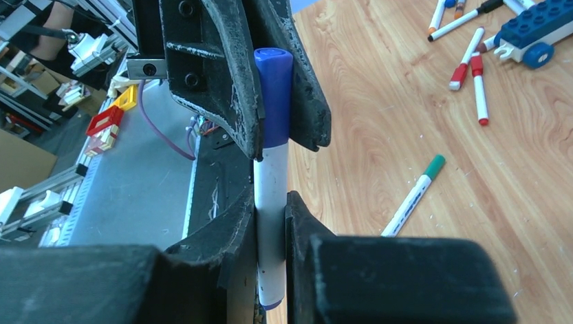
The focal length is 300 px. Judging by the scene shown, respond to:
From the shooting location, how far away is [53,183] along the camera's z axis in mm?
785

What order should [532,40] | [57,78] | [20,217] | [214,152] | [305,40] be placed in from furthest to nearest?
[57,78]
[20,217]
[305,40]
[214,152]
[532,40]

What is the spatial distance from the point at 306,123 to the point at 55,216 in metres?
0.835

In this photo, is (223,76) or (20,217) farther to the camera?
(20,217)

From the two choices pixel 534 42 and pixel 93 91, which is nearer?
pixel 534 42

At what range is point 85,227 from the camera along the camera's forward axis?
63.0 cm

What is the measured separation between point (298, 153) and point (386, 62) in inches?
7.97

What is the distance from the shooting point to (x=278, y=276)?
125 mm

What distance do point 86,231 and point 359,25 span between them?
0.694 meters

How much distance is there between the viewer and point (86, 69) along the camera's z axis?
4.166 ft

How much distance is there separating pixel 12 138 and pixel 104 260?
153.88 inches

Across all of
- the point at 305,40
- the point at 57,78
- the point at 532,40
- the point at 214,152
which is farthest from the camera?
the point at 57,78

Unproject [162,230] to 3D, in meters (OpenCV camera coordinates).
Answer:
(-0.214, 0.118, 0.509)

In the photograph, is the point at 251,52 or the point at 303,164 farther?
the point at 303,164

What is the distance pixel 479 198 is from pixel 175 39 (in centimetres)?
32.0

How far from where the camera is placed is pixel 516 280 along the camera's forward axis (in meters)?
0.259

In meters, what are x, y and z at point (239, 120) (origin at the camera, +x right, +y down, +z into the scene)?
(-0.015, -0.013, 0.093)

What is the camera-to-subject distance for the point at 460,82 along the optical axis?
1.232 ft

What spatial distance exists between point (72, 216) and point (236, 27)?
2.550 feet

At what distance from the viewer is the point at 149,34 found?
0.462 feet

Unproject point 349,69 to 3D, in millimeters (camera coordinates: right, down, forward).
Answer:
(108, -158, 499)

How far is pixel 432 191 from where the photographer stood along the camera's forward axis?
1.089 ft

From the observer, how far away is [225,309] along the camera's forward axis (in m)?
0.062
